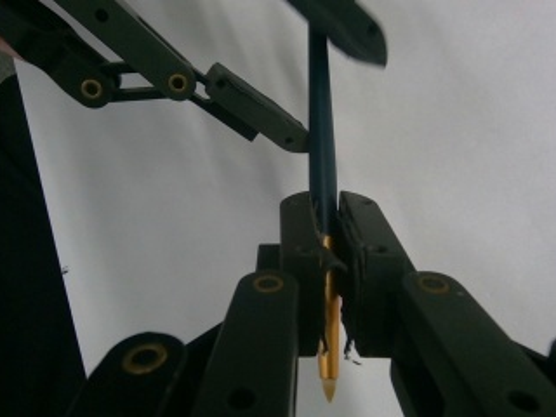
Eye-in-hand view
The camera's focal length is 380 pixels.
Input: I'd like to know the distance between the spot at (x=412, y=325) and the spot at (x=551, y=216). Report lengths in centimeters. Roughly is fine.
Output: Approximately 13 centimeters.
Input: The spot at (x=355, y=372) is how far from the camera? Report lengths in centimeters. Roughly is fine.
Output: Somewhere near 16 centimeters.
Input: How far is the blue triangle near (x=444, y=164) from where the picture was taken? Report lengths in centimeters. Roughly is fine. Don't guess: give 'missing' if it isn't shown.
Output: missing
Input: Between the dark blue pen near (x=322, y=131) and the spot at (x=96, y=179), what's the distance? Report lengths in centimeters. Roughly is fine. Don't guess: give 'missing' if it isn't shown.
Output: roughly 14 centimeters
